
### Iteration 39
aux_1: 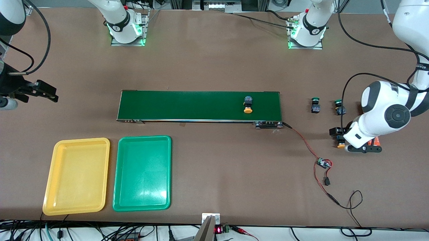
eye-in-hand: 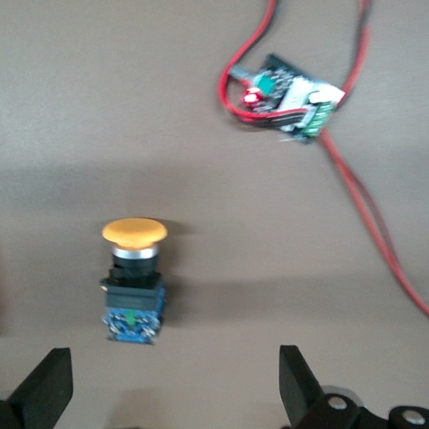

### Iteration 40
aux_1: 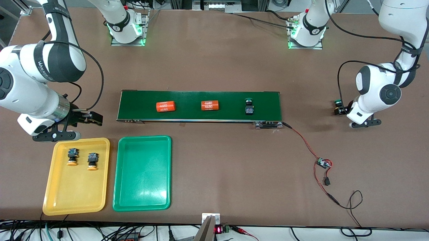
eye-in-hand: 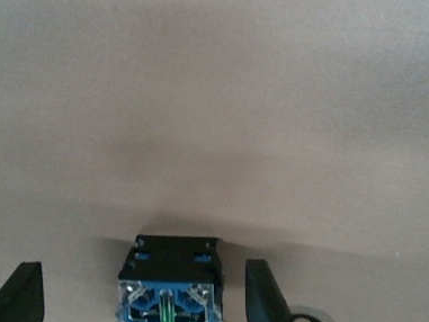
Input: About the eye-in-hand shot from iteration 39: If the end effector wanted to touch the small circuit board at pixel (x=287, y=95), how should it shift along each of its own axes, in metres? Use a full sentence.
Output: The fingertips will meet the small circuit board at pixel (x=287, y=95) after a gripper-frame move of 0.062 m right, 0.132 m up and 0.053 m forward.
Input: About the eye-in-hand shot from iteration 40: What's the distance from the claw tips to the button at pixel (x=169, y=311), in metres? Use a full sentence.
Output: The straight-line distance between the gripper tips and the button at pixel (x=169, y=311) is 0.021 m.
